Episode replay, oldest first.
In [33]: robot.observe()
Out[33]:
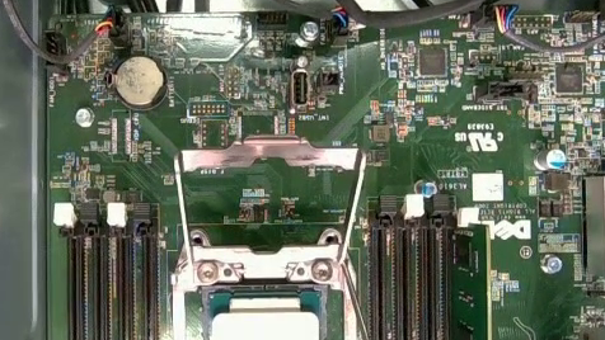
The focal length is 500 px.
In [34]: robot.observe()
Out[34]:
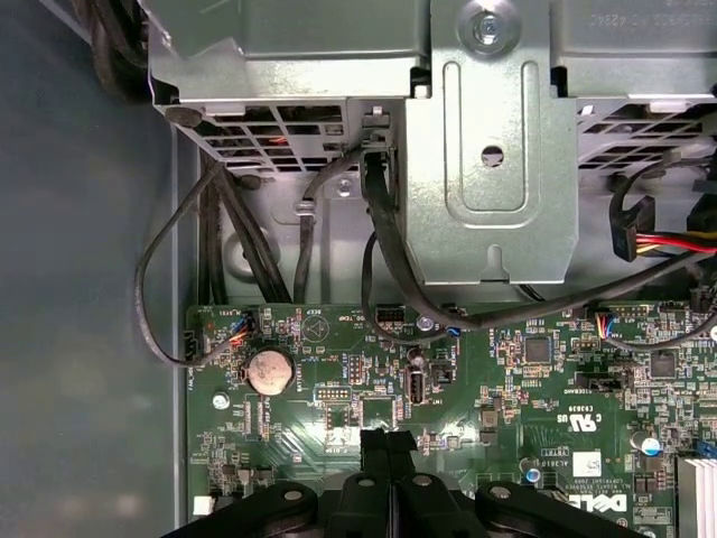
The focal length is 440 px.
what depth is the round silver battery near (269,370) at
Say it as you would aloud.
One hundred ninety-eight millimetres
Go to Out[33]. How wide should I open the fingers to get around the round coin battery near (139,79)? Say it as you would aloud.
Twenty millimetres
